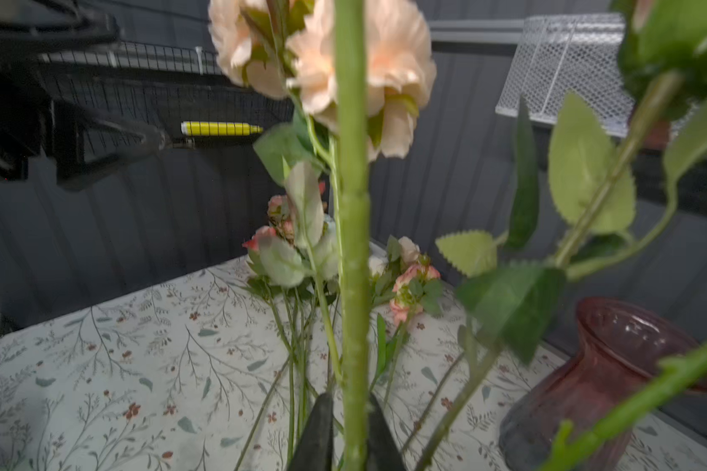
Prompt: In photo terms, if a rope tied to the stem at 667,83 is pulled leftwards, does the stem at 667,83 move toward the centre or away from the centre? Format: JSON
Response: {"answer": "toward the centre"}

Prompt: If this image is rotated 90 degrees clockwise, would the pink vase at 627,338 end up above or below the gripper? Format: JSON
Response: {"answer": "below"}

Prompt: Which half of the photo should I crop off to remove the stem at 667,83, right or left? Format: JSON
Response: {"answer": "right"}

